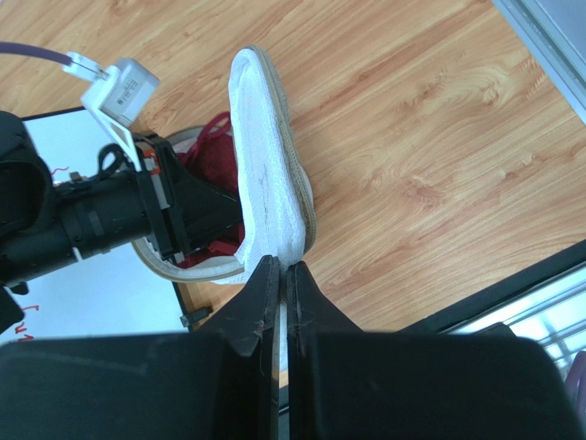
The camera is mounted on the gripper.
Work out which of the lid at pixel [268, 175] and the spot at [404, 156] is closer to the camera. lid at pixel [268, 175]
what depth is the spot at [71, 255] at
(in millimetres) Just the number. 285
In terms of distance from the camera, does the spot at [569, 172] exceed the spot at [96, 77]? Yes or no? yes
